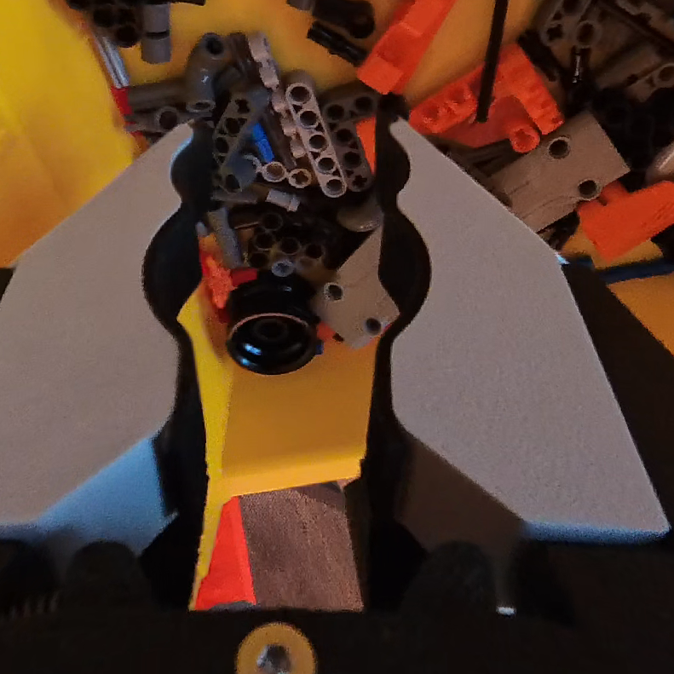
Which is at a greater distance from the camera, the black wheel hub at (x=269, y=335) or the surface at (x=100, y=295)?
The black wheel hub at (x=269, y=335)
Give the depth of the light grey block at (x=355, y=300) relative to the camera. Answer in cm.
22.1 centimeters
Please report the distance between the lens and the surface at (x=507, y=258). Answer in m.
0.096 meters
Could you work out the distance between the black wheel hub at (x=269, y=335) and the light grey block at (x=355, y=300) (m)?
0.033 meters
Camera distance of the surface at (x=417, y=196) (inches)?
4.2 inches
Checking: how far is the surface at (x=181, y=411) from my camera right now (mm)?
77 millimeters
